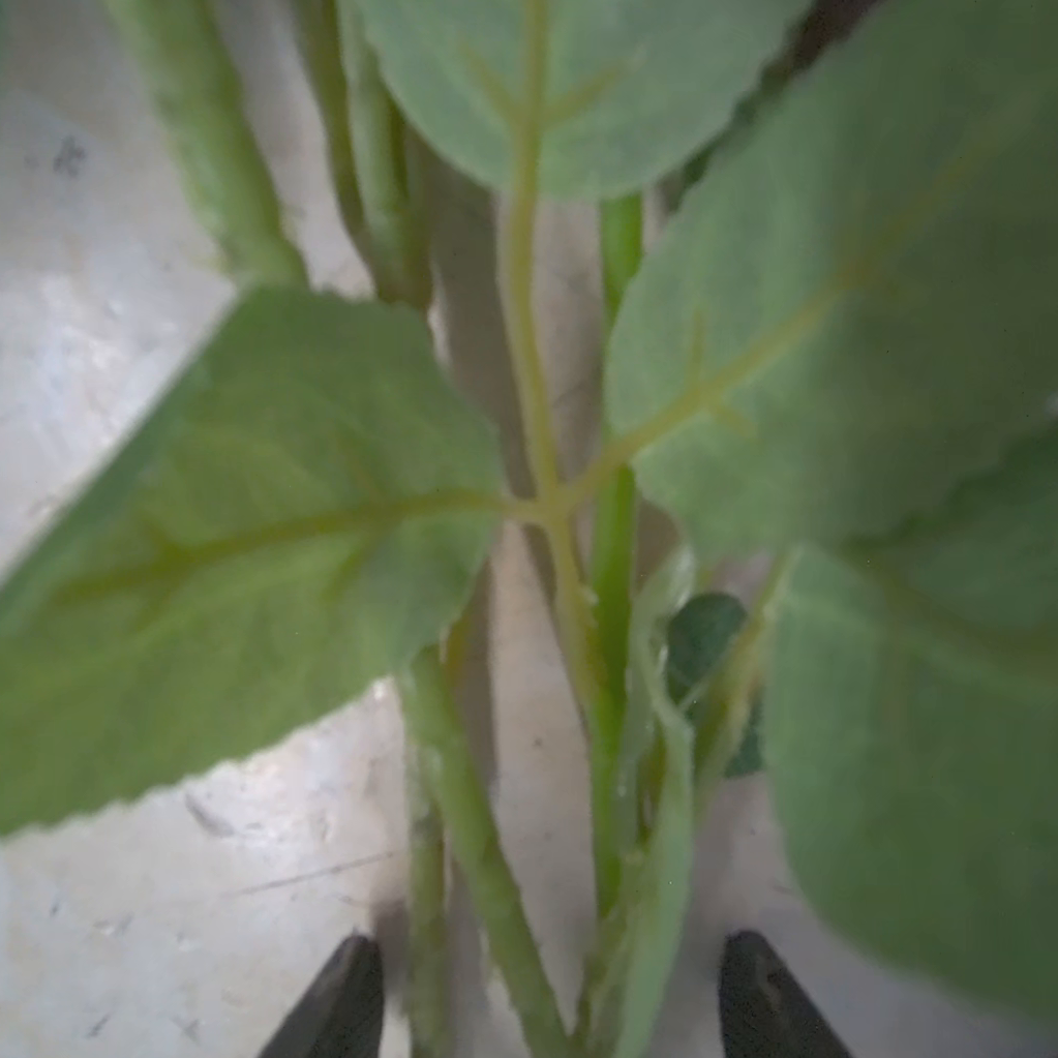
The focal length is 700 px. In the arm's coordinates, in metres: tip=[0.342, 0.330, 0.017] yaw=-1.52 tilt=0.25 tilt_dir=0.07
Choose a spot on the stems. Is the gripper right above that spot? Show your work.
Stems: pixel (489, 890)
Where the gripper would land: (562, 930)
Error right in the image ≈ -0.009 m
Error up in the image ≈ 0.014 m
Image right, in the arm's axes = (cos(yaw), sin(yaw)) = (cos(-1.52), sin(-1.52)) = (0.051, -0.999)
Image up, in the arm's axes = (-sin(yaw), cos(yaw)) = (0.999, 0.051)
Move = error right · image right + error up · image up = -0.009 · (0.051, -0.999) + 0.014 · (0.999, 0.051) = (0.014, 0.010) m
Target = tip + move = (0.342, 0.330) + (0.014, 0.010) = (0.356, 0.340) m
Length of the move = √(0.014² + 0.010²) = 0.017 m
Lined up (within 0.02 m)? 0.017 < 0.02, so yes
